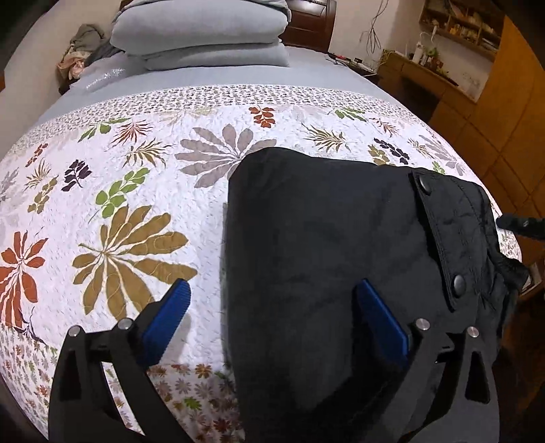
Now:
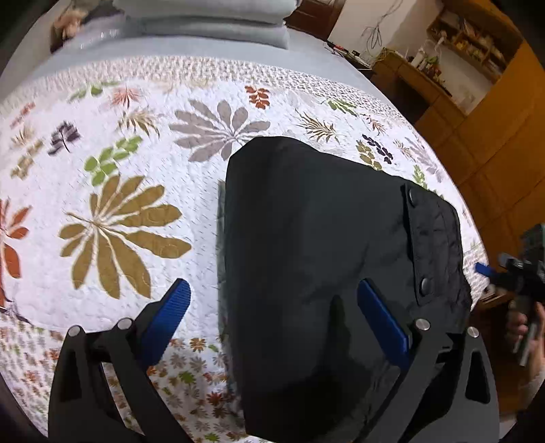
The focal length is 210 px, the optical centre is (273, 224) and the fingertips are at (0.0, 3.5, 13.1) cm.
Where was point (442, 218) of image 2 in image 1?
[468, 200]
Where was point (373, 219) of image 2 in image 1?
[381, 220]
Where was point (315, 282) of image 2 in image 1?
[318, 290]
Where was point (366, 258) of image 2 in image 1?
[377, 264]
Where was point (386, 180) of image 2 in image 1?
[390, 173]
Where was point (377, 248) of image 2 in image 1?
[390, 252]
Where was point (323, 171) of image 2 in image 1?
[320, 175]
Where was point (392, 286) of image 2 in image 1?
[415, 291]
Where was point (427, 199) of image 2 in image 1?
[445, 182]
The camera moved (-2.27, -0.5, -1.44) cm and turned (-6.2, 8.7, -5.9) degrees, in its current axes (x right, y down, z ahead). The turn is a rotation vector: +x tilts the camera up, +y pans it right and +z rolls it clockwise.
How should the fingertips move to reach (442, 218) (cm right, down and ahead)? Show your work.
Match in image 1: (468, 200)
Lens distortion: too large to triangulate
Depth by eye ≈ 19.2 cm
Right of the camera ≈ 20.4 cm
Down from the camera ≈ -0.7 cm
From the fingertips = (right, down, depth) - fingertips = (20.4, -0.7, 19.2) - (0.0, 3.5, 13.1) = (20.4, -4.2, 6.1) cm
Between the fingers? no
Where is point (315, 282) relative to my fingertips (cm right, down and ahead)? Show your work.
Match in image 1: (318, 290)
Lens distortion: small
With the camera's turn undone = (318, 290) rotated by (6.2, -8.7, 5.9) degrees = (279, 267)
Shift in x = 279 - 315 = -36 px
Pixels from centre = 279 - 273 = 6 px
Depth = (focal length × move right - pixels from centre × move ahead) / shift = (210 × (-2.27) - 6 × (-1.44)) / (-36) = (-476.7 - (-8.64)) / (-36) = -468.06 / (-36) = 13.0 cm
Right of the camera = (x - centre x) × depth / focal length = (315 - 273) × 13.0 / 210 = 2.6 cm
Down from the camera = (y - centre y) × depth / focal length = (282 - 224) × 13.0 / 210 = 3.6 cm
From the fingertips = (right, down, depth) - fingertips = (2.6, 3.6, 13.0) - (0.0, 3.5, 13.1) = (2.6, 0.1, -0.1) cm
Between the fingers? maybe
